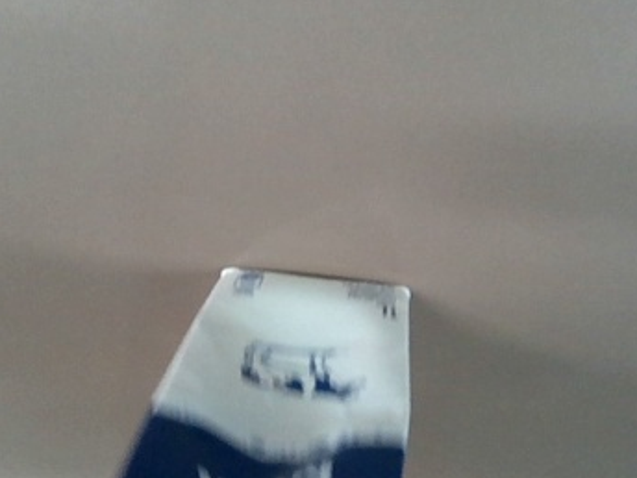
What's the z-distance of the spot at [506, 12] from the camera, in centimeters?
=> 24.8 cm
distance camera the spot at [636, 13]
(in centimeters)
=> 24.5 cm
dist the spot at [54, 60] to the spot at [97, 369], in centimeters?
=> 13.2 cm
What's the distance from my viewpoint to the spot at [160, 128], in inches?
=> 10.7 in
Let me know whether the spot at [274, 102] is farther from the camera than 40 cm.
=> no
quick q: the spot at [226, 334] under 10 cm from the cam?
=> no
